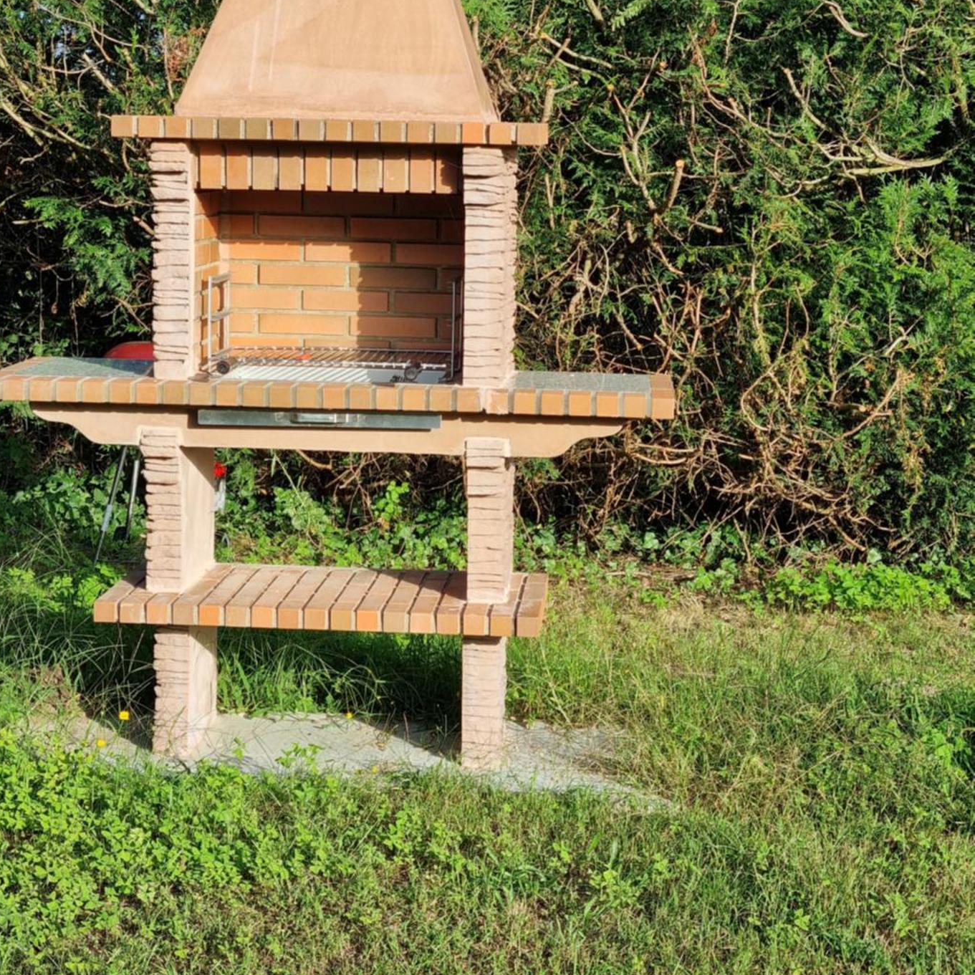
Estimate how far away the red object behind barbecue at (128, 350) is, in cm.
712.1
